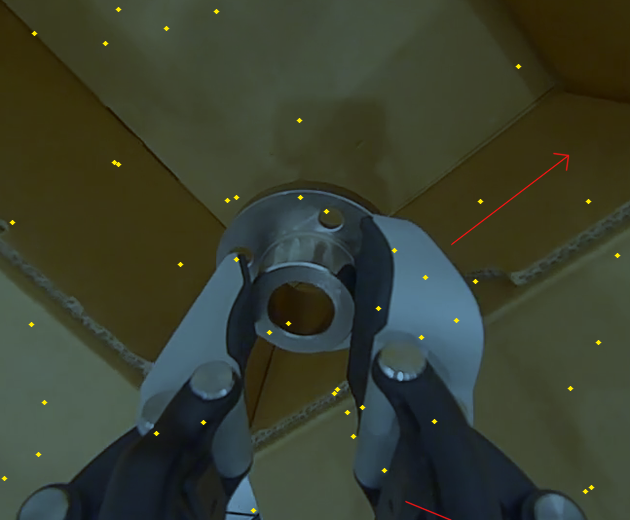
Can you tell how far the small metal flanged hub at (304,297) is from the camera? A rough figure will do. Approx. 127 millimetres.
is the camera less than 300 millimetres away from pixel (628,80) Yes.
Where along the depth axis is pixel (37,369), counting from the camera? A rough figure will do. Approx. 190 millimetres.
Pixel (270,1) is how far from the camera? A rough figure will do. Approx. 267 millimetres.
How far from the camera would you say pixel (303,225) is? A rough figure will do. Approx. 122 millimetres.
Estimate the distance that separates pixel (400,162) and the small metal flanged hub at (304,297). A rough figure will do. Approx. 194 millimetres.
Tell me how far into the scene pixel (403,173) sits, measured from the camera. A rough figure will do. Approx. 301 millimetres.
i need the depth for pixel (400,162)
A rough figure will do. Approx. 298 millimetres.
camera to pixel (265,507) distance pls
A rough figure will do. Approx. 199 millimetres.
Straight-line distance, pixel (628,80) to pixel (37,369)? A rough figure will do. Approx. 271 millimetres.
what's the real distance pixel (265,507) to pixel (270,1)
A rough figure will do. Approx. 267 millimetres.
